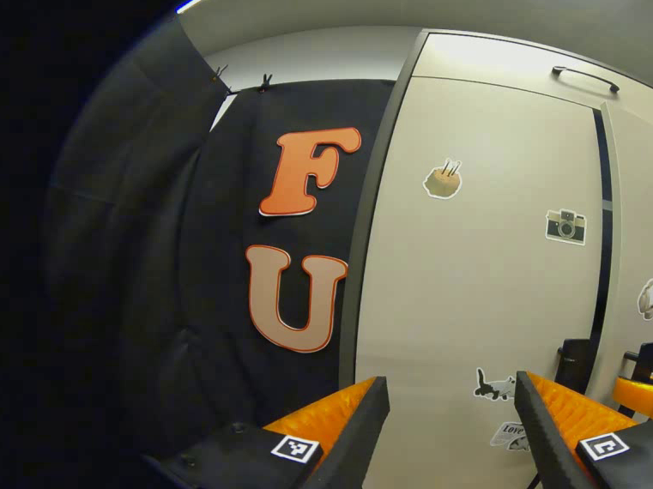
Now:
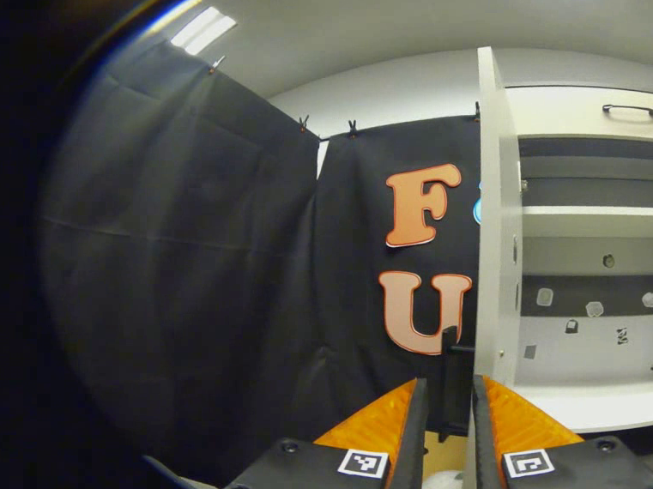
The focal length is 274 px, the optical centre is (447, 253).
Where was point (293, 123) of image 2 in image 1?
[209, 71]
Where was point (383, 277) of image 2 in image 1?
[251, 252]
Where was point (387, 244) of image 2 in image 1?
[260, 211]
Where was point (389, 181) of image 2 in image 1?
[280, 140]
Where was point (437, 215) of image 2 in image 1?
[322, 183]
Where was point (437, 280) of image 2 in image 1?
[308, 262]
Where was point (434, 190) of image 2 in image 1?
[326, 154]
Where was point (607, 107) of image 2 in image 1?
[558, 69]
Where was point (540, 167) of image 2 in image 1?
hidden
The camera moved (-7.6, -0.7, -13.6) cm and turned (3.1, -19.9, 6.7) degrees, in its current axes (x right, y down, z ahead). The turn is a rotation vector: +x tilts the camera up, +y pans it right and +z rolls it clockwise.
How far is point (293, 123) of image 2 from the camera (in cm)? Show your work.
Same point in image 1: (209, 71)
Lens distortion: too large to triangulate
Depth: about 84.0 cm
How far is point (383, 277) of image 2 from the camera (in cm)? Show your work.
Same point in image 1: (251, 252)
Lens distortion: too large to triangulate
Depth: about 86.2 cm
